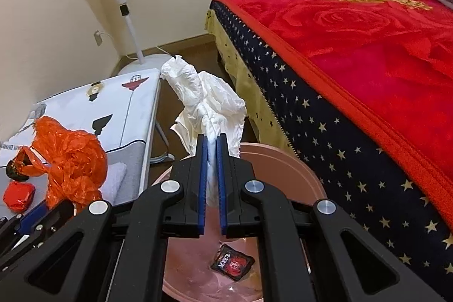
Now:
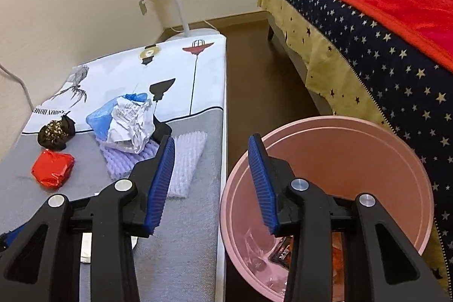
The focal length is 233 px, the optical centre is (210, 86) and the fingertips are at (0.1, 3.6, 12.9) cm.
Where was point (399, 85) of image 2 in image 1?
[292, 114]
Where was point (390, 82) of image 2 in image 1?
[287, 109]
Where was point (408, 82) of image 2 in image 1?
[298, 111]
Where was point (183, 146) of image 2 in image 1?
[109, 174]
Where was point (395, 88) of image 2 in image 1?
[290, 116]
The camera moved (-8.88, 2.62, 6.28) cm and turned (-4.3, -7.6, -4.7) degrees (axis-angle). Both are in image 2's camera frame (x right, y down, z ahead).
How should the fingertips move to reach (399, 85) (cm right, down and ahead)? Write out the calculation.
Same point in image 1: (292, 114)
Lens distortion: too large to triangulate
Depth ~ 21.8 cm
Right of the camera ~ 23.5 cm
Down from the camera ~ -0.1 cm
From the fingertips = (right, down, depth) - fingertips = (23.5, -0.1, 21.8) - (0.1, 3.6, 12.9) = (23.4, -3.7, 8.9) cm
Would the fingertips close on that exact spot? no
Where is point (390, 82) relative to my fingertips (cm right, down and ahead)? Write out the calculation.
Same point in image 1: (287, 109)
Lens distortion: too large to triangulate
Depth ~ 23.6 cm
Right of the camera ~ 23.5 cm
Down from the camera ~ -0.6 cm
From the fingertips = (right, down, depth) - fingertips = (23.5, -0.6, 23.6) - (0.1, 3.6, 12.9) = (23.4, -4.2, 10.7) cm
Would the fingertips close on that exact spot? no
